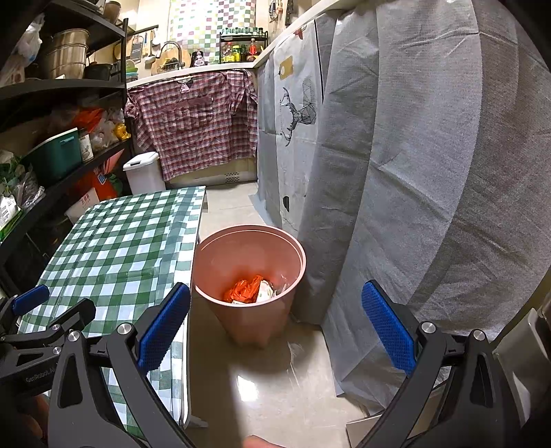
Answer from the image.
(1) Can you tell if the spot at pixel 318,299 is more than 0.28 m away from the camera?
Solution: Yes.
